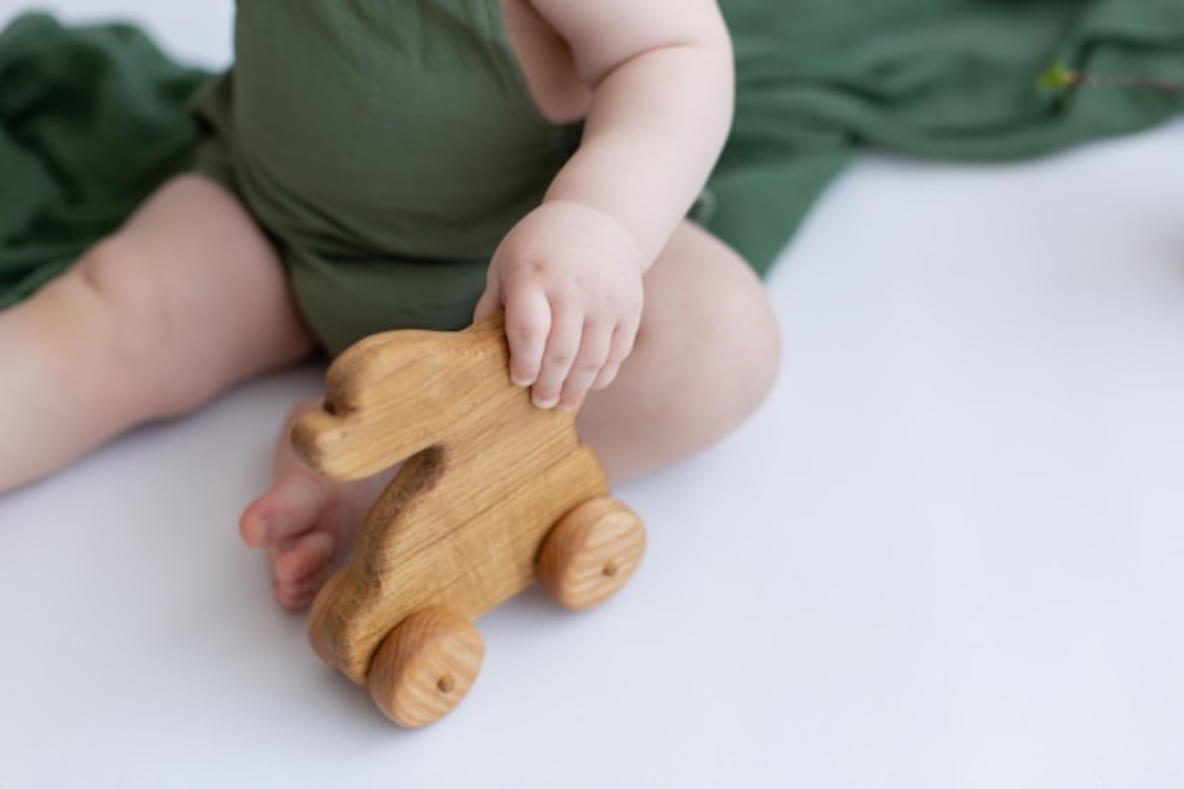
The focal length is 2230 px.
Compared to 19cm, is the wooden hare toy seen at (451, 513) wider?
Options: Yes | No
No
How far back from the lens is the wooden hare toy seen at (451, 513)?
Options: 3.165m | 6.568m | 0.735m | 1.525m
0.735m
